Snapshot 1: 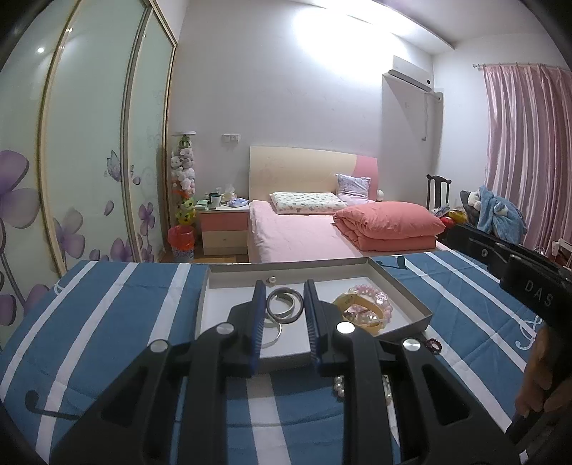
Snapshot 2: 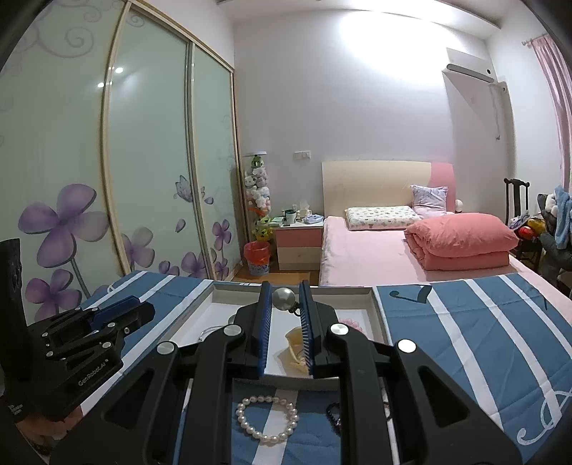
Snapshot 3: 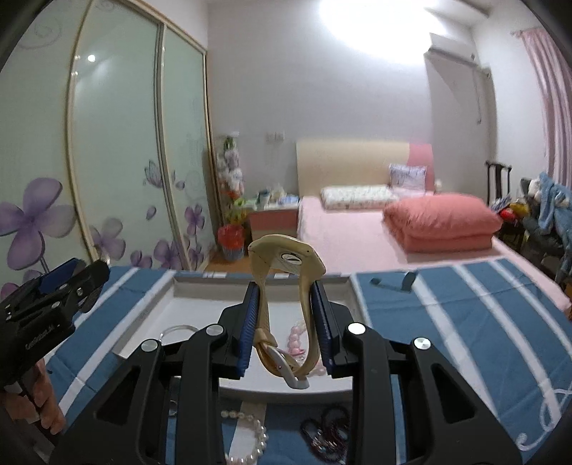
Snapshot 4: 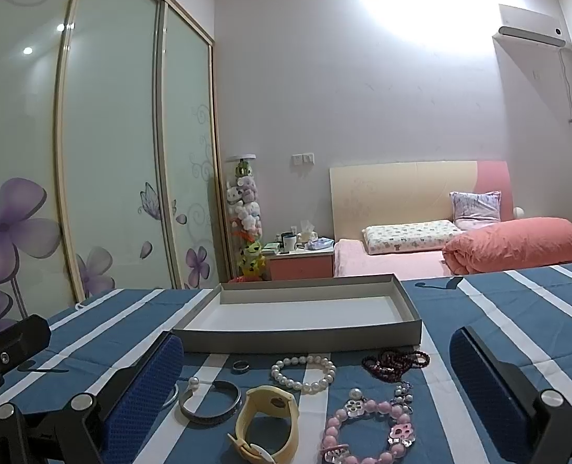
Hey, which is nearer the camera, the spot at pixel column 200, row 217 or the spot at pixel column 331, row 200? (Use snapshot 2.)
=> The spot at pixel column 200, row 217
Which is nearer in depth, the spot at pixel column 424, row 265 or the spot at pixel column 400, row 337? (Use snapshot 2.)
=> The spot at pixel column 400, row 337
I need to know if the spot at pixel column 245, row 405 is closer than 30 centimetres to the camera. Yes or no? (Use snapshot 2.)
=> Yes
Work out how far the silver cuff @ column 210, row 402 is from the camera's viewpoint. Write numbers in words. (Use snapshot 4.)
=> Twenty-nine centimetres
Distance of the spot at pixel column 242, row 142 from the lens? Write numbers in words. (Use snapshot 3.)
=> Two hundred eight centimetres
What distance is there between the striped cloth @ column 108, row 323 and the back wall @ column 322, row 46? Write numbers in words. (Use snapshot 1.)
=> Two hundred eighty-two centimetres
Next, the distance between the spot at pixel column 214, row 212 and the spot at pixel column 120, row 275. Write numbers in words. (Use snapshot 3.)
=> One hundred eighty-three centimetres
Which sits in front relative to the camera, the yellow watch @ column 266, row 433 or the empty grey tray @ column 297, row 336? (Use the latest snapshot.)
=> The yellow watch
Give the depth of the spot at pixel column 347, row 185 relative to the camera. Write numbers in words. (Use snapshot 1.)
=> Two hundred twenty-one centimetres
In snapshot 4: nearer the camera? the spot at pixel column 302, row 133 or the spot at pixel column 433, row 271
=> The spot at pixel column 433, row 271
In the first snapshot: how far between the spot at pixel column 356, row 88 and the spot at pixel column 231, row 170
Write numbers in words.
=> One hundred seventy centimetres
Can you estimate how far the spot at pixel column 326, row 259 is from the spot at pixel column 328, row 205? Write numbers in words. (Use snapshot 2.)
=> Ninety-five centimetres
